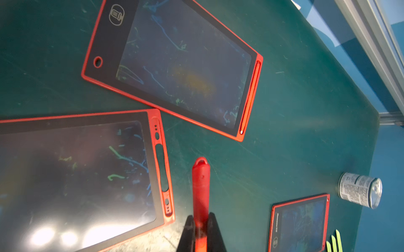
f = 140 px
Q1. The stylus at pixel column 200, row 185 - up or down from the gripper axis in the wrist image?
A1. Up.

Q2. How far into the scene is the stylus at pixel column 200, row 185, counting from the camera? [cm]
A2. Roughly 8.1 cm.

